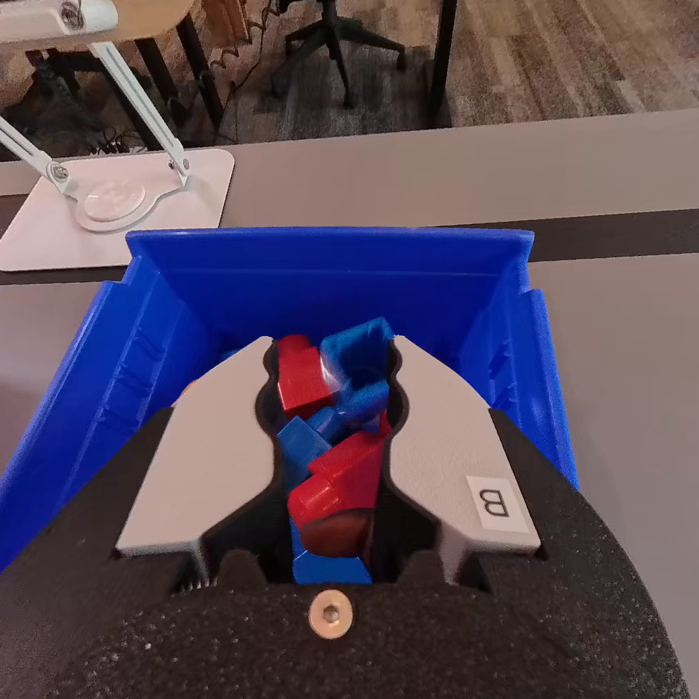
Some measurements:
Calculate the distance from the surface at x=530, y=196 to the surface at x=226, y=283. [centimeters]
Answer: 28.1 cm
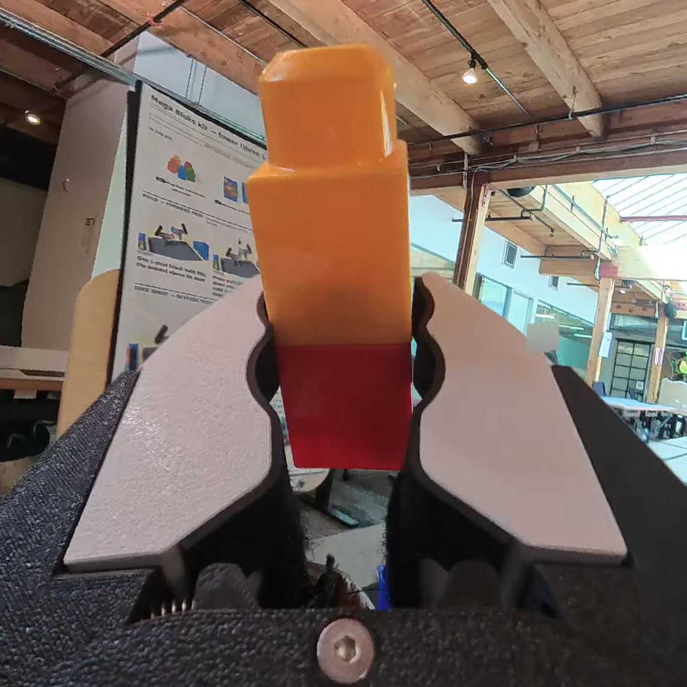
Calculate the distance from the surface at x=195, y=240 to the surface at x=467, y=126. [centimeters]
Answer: 496.9 cm
